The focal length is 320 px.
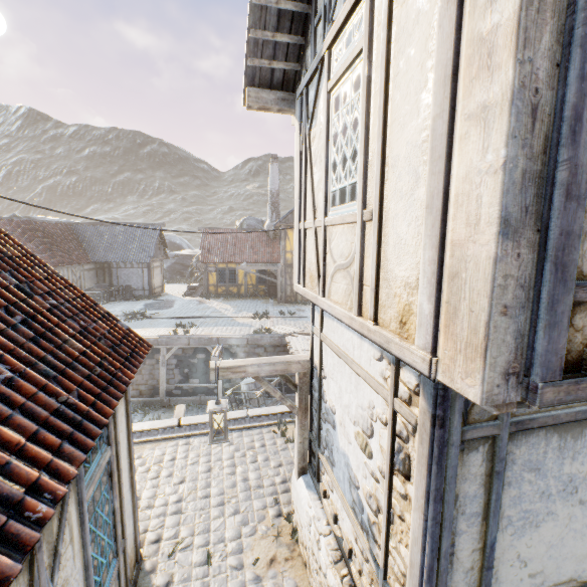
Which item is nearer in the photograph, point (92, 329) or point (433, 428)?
point (433, 428)

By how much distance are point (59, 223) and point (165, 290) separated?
9.52 m

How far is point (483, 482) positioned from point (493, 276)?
1864 mm

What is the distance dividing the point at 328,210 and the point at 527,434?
2778mm

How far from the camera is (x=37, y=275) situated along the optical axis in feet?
14.9

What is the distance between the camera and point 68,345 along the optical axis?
12.8ft

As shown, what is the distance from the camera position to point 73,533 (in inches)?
111

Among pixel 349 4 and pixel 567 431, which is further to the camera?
pixel 349 4

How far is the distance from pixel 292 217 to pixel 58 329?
810 inches

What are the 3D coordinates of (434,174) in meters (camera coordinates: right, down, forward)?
(0.82, -0.69, 1.82)

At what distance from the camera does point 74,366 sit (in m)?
3.62

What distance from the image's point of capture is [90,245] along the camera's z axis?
2610 centimetres

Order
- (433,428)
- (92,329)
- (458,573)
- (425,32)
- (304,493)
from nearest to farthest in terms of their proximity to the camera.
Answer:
(425,32), (433,428), (458,573), (92,329), (304,493)

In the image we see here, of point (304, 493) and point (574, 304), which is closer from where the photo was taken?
point (574, 304)

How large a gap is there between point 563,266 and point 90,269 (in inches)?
1154

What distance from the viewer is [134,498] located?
466 cm

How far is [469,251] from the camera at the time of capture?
1633mm

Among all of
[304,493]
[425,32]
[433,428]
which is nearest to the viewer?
[425,32]

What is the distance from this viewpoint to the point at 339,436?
13.5 ft

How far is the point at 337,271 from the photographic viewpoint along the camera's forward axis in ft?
11.4

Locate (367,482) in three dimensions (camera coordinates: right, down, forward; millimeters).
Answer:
(771, 1962, 3356)

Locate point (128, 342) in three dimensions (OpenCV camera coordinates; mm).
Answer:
(-2573, 755, 5113)

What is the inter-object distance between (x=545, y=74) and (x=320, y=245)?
277 cm
